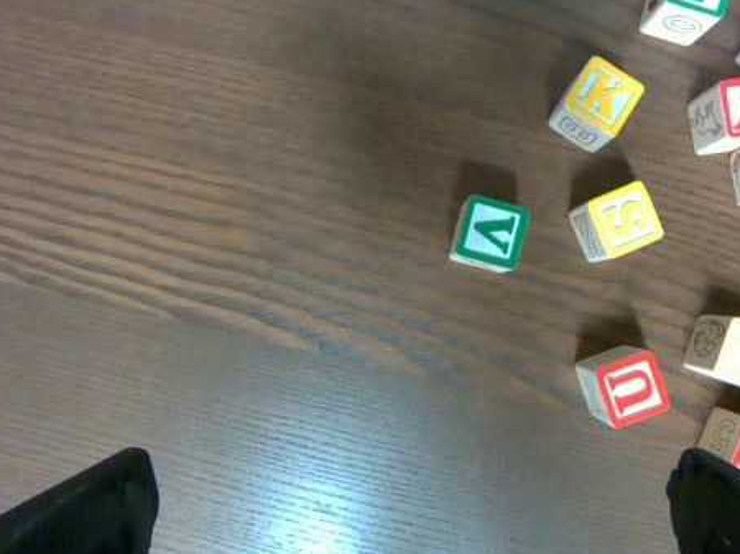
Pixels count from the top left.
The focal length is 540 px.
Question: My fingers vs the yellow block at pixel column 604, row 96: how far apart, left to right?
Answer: Approximately 0.096 meters right.

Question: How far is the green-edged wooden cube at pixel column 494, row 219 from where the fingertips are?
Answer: It's 0.181 meters.

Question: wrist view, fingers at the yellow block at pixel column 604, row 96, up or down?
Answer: I'd say up.

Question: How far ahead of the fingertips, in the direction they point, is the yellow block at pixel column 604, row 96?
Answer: About 0.206 meters.

